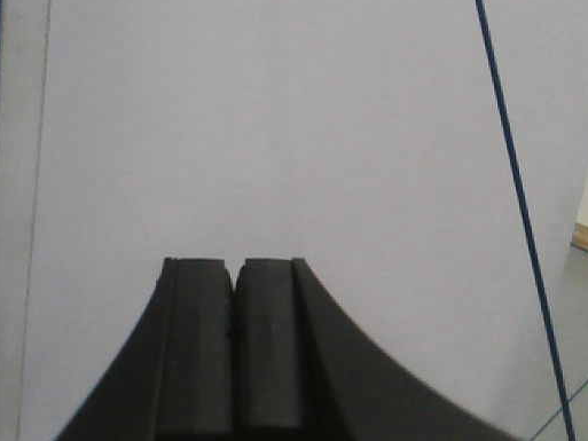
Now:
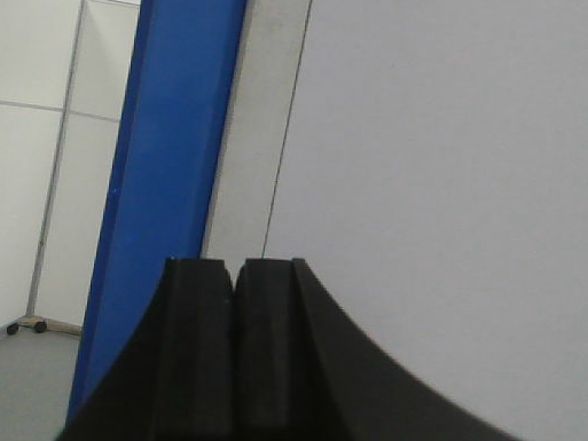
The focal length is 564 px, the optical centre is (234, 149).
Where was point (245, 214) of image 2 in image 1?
[21, 170]
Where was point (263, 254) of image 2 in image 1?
[39, 196]
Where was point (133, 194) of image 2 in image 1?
out of view
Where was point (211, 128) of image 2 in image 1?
out of view
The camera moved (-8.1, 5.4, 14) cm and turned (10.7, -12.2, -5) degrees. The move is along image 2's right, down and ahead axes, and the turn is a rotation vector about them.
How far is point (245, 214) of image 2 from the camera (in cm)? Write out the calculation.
Match in image 1: (21, 170)
Lens distortion: small
Without the rotation = (21, 170) rotated by (-10.7, 12.2, 5) degrees = (141, 260)
Parallax in x = 141 − 245 = -104 px
Pixels from centre = 141 − 234 = -93 px
Depth = (focal length × move right − pixels from centre × move ahead) ÷ parallax = (564 × (-8.1) − (-93) × 14) ÷ (-104) = (-4568.4 − (-1302)) ÷ (-104) = -3266.4 ÷ (-104) = 31.4 cm
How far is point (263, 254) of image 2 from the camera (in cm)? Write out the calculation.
Match in image 1: (39, 196)
Lens distortion: small
Without the rotation = (39, 196) rotated by (-10.7, 12.2, 5) degrees = (155, 288)
Parallax in x = 155 − 263 = -108 px
Pixels from centre = 155 − 234 = -79 px
Depth = (focal length × move right − pixels from centre × move ahead) ÷ parallax = (564 × (-8.1) − (-79) × 14) ÷ (-108) = (-4568.4 − (-1106)) ÷ (-108) = -3462.4 ÷ (-108) = 32.1 cm
